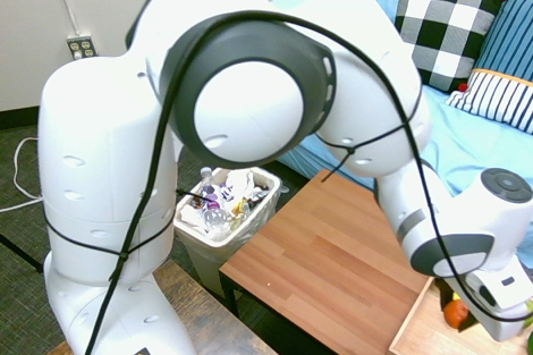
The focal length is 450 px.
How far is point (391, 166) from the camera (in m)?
0.437
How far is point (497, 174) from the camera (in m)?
0.587
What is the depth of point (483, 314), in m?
0.696
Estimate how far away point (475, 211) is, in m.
0.571
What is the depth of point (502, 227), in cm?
58.2
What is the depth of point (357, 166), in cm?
44.3
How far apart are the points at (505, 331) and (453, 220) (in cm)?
22.0
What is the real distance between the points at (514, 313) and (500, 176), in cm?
21.1
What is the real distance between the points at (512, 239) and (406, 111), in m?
0.297
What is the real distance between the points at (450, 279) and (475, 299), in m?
0.062
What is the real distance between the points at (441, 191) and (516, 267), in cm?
16.5
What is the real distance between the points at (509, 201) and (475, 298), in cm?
21.3
